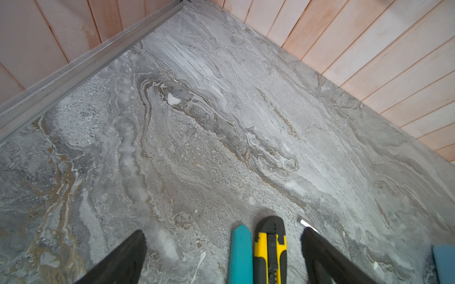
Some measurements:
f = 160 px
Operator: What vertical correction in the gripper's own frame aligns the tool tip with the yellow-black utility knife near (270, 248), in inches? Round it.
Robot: 4 in down
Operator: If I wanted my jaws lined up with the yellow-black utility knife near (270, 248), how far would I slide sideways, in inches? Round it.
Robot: 2 in right
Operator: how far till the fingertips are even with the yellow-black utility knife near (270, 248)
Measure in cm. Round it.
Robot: 6 cm
